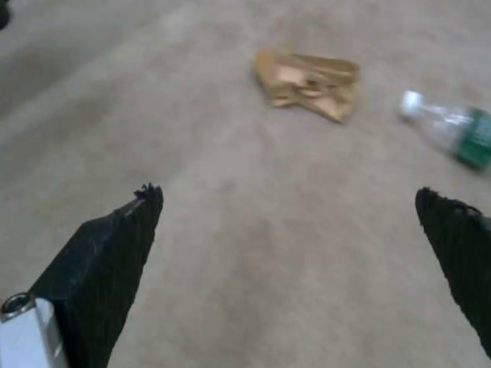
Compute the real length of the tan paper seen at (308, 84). 166 millimetres
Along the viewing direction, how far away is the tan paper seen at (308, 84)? 508 millimetres
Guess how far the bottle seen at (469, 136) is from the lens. 467 millimetres
